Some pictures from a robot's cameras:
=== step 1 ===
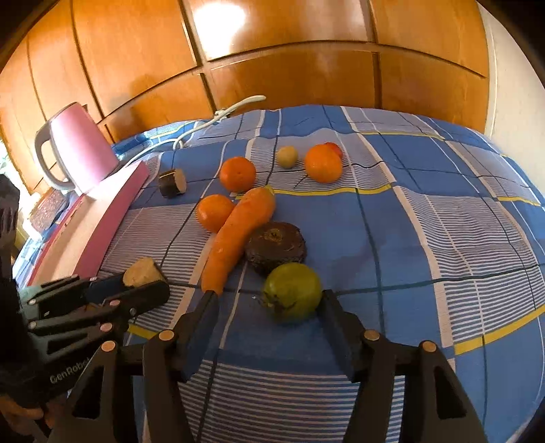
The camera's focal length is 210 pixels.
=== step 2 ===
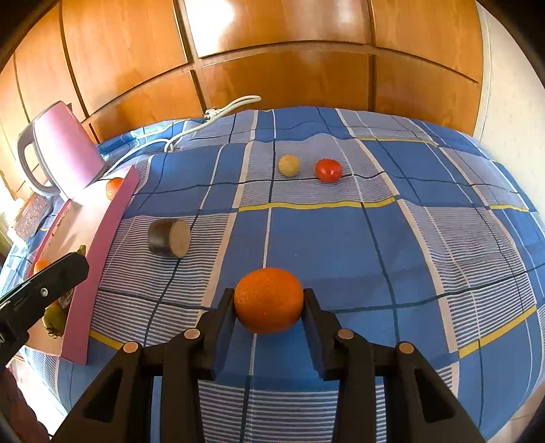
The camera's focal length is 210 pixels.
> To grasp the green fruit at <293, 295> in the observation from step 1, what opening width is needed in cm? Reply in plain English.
I'd put it at 3.0 cm.
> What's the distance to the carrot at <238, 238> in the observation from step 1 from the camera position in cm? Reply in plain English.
About 14.8 cm.
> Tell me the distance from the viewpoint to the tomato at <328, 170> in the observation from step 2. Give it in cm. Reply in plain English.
Around 20.9 cm.
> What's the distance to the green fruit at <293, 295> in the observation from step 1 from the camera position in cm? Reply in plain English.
Depth: 10.1 cm.
